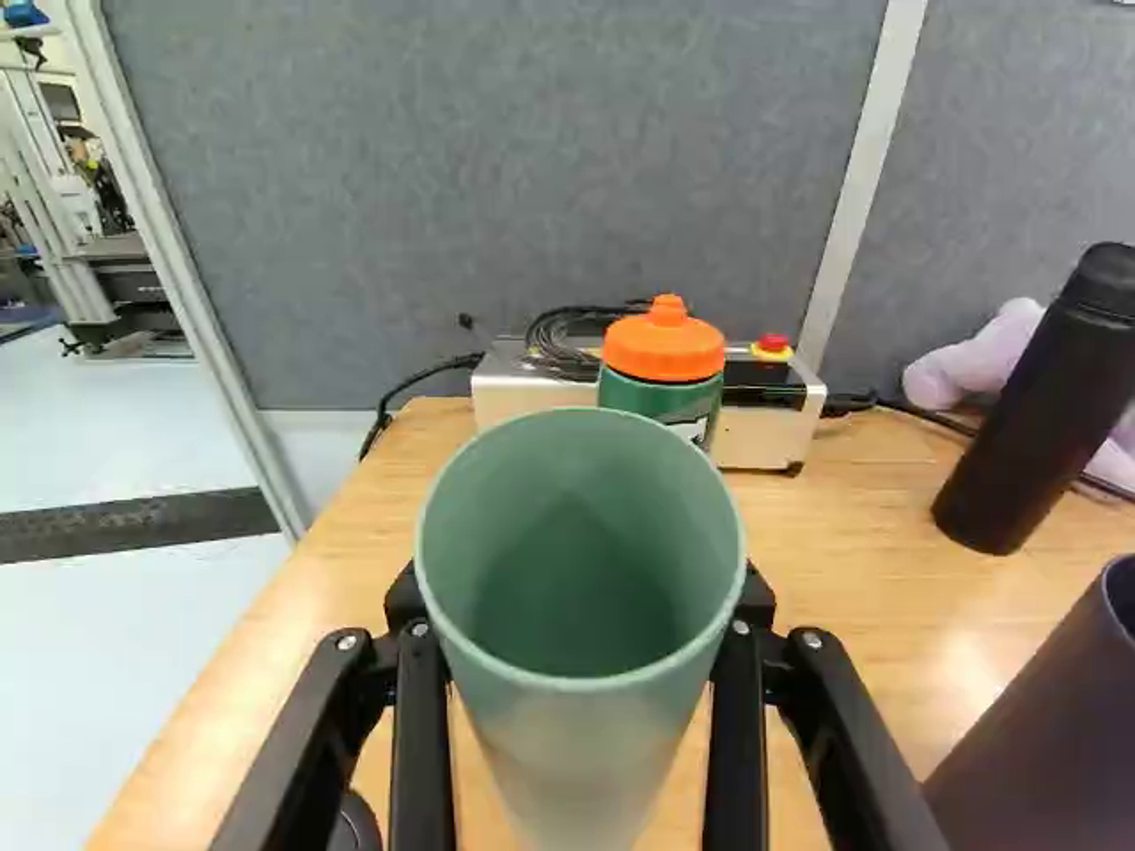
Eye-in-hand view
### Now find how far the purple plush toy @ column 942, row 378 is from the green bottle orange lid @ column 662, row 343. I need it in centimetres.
55.8 cm.

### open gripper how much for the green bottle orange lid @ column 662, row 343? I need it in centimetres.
6.4 cm.

